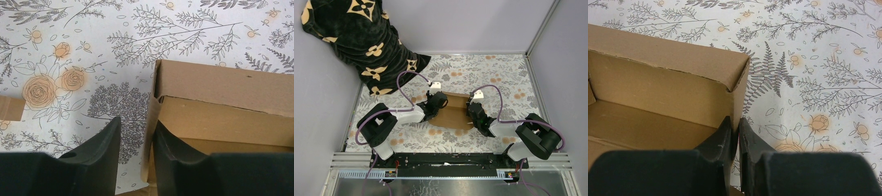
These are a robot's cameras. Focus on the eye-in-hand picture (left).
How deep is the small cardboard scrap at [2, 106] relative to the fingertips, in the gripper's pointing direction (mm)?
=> 24 mm
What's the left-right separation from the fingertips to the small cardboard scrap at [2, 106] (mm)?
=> 135 mm to the left
